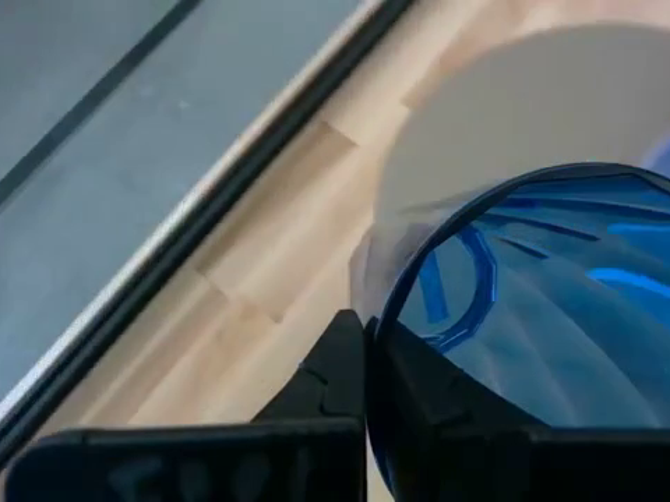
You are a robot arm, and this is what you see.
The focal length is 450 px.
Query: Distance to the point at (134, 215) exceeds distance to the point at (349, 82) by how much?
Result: Approximately 96.9 centimeters
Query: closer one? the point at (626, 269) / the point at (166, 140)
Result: The point at (626, 269)
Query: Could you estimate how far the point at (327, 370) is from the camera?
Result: Approximately 7.5 centimeters
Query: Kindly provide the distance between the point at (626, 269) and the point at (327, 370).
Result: Approximately 10.4 centimeters
